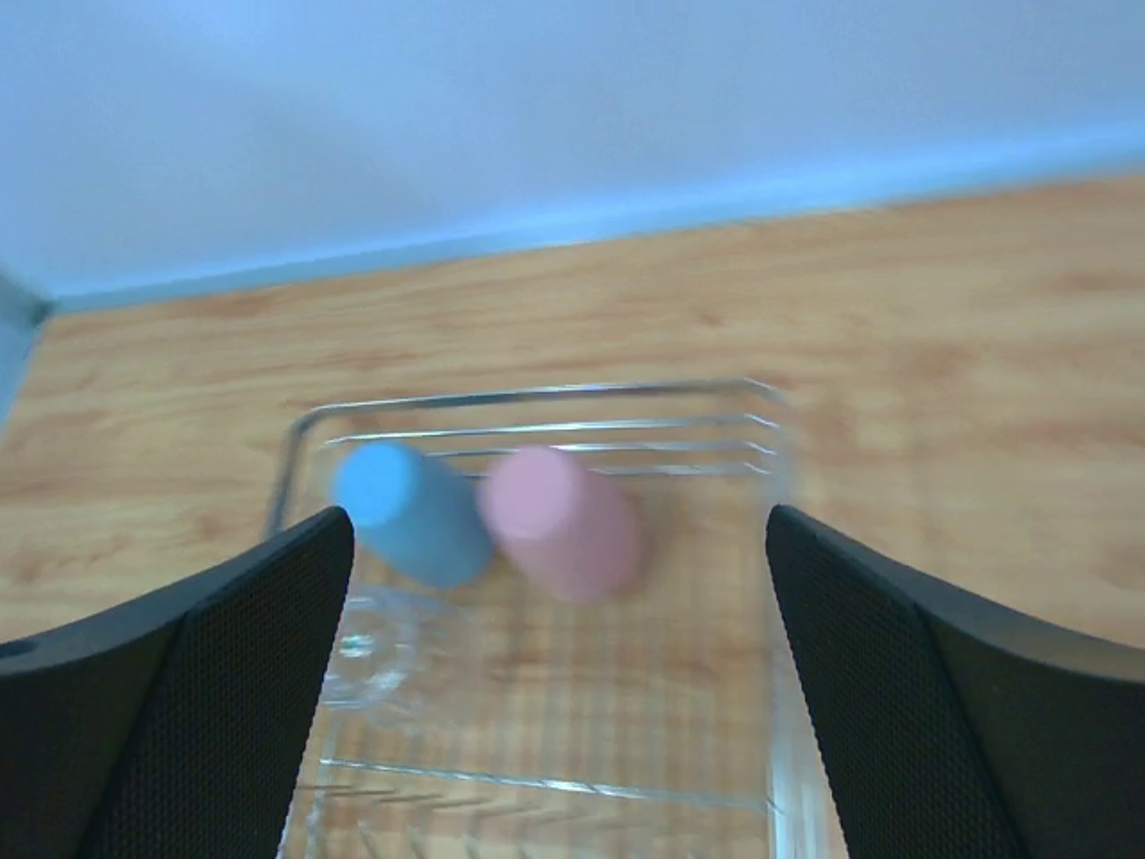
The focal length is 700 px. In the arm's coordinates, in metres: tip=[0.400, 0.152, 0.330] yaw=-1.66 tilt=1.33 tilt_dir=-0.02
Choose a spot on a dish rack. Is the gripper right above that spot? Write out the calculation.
Dish rack: pixel (630, 725)
Spot straight below the gripper: (708, 676)
Error right in the picture ≈ -0.049 m
Error up in the picture ≈ -0.026 m
Picture right, in the arm's axes = (cos(yaw), sin(yaw)) = (cos(-1.66), sin(-1.66)) = (-0.089, -0.996)
Picture up, in the arm's axes = (-sin(yaw), cos(yaw)) = (0.996, -0.089)
Move = error right × picture right + error up × picture up = -0.049 × (-0.089, -0.996) + (-0.026) × (0.996, -0.089) = (-0.022, 0.051) m
New position = tip + move = (0.400, 0.152) + (-0.022, 0.051) = (0.378, 0.203) m
Distance to move = √((-0.022)² + 0.051²) = 0.056 m
Lined up (within 0.02 m)? 0.056 ≥ 0.02, so no
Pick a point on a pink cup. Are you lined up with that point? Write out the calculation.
Pink cup: pixel (559, 518)
Spot straight below the gripper: (708, 676)
Error right in the picture ≈ -0.057 m
Error up in the picture ≈ 0.067 m
Picture right, in the arm's axes = (cos(yaw), sin(yaw)) = (cos(-1.66), sin(-1.66)) = (-0.089, -0.996)
Picture up, in the arm's axes = (-sin(yaw), cos(yaw)) = (0.996, -0.089)
Move = error right × picture right + error up × picture up = -0.057 × (-0.089, -0.996) + 0.067 × (0.996, -0.089) = (0.072, 0.051) m
New position = tip + move = (0.400, 0.152) + (0.072, 0.051) = (0.472, 0.203) m
Distance to move = √(0.072² + 0.051²) = 0.088 m
Lined up (within 0.02 m)? 0.088 ≥ 0.02, so no
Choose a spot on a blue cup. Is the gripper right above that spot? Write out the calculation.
Blue cup: pixel (412, 509)
Spot straight below the gripper: (708, 676)
Error right in the picture ≈ -0.145 m
Error up in the picture ≈ 0.081 m
Picture right, in the arm's axes = (cos(yaw), sin(yaw)) = (cos(-1.66), sin(-1.66)) = (-0.089, -0.996)
Picture up, in the arm's axes = (-sin(yaw), cos(yaw)) = (0.996, -0.089)
Move = error right × picture right + error up × picture up = -0.145 × (-0.089, -0.996) + 0.081 × (0.996, -0.089) = (0.094, 0.137) m
New position = tip + move = (0.400, 0.152) + (0.094, 0.137) = (0.494, 0.289) m
Distance to move = √(0.094² + 0.137²) = 0.166 m
Lined up (within 0.02 m)? 0.166 ≥ 0.02, so no
